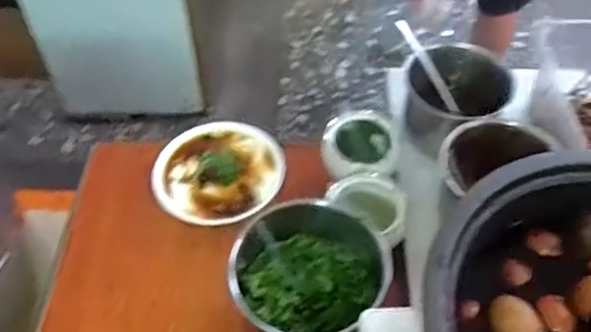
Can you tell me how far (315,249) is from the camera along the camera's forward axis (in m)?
0.783

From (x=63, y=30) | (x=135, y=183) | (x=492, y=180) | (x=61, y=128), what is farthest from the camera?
(x=61, y=128)

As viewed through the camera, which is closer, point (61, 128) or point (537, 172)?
point (537, 172)

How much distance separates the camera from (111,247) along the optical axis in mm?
846

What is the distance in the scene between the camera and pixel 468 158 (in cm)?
80.1

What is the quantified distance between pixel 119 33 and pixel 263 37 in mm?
600

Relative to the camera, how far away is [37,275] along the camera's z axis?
3.131 ft

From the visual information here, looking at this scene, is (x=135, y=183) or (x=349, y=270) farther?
(x=135, y=183)

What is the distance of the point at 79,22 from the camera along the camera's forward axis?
1750 mm

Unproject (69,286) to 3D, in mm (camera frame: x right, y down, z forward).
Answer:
(-286, 152, 808)

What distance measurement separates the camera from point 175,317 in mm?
796

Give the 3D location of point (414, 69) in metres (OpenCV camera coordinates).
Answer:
(0.172, -0.141, 0.907)

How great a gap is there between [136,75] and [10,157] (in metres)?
0.440

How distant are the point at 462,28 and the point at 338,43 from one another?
20.09 inches

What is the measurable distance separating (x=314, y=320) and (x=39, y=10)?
1327 millimetres

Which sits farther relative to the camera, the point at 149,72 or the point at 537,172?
the point at 149,72

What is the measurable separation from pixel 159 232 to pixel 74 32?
109.3 centimetres

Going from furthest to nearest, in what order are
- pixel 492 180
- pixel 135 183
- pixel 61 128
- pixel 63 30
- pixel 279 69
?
pixel 279 69 > pixel 61 128 > pixel 63 30 > pixel 135 183 > pixel 492 180

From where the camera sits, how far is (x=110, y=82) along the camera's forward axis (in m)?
1.833

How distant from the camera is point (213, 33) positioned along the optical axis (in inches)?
87.57

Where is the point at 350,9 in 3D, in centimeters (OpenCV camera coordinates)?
(20.0, -56.7, 225.8)

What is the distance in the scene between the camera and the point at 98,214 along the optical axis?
0.867 meters

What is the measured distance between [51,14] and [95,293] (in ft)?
3.731
